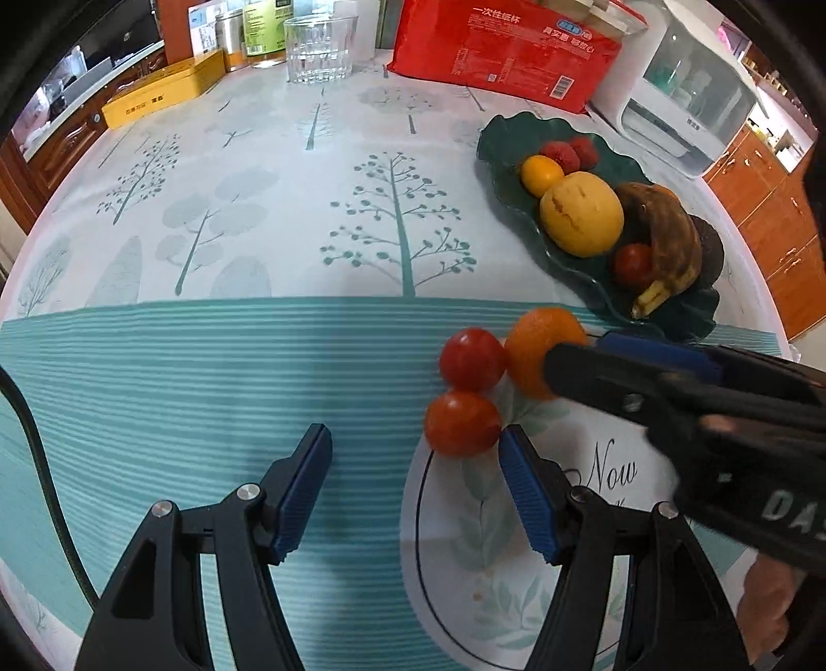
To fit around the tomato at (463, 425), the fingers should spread 3 centimetres.
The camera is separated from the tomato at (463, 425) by 11 centimetres.
